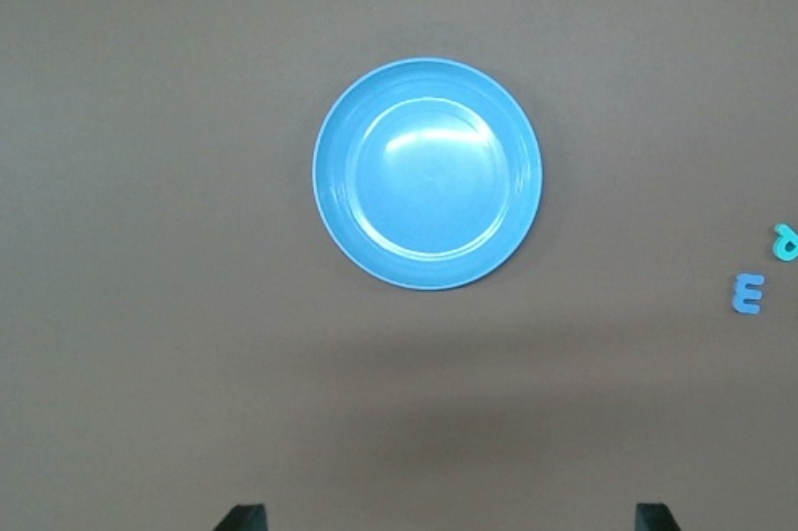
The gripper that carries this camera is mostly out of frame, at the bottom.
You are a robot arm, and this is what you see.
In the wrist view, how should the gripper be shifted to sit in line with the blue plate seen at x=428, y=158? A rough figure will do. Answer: Left: 47 millimeters, up: 137 millimeters.
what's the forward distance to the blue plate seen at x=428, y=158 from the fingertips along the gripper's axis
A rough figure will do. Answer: 400 millimeters.
